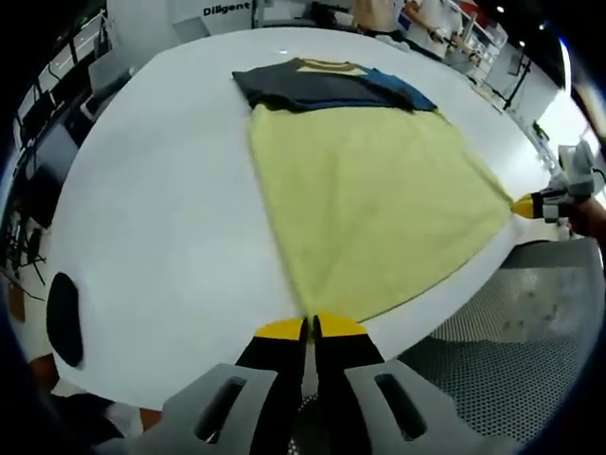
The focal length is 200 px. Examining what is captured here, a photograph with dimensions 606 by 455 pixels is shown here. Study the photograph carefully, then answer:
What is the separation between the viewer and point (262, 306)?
0.12 metres

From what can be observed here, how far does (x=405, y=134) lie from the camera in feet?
0.75

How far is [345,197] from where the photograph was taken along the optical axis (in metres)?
0.17

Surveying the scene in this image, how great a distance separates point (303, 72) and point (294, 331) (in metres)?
0.37

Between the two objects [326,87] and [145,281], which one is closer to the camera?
[145,281]

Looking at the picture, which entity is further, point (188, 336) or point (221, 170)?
point (221, 170)

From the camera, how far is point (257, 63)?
0.30m

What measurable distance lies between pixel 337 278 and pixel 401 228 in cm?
7.3

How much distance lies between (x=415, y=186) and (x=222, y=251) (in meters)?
0.19

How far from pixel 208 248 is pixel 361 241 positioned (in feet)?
0.38

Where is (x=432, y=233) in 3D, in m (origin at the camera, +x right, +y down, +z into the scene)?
(0.117, 0.006, 0.163)

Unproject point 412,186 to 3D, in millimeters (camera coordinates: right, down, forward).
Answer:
(108, -43, 185)

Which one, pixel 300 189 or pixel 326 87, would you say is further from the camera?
pixel 326 87

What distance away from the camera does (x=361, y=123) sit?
0.22m

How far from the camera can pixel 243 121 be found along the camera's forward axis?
20.3 centimetres

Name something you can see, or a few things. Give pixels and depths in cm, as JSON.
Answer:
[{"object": "white table", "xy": [161, 209], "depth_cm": 14.6}]

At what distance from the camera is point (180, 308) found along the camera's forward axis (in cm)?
11.5

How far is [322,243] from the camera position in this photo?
14.8 centimetres
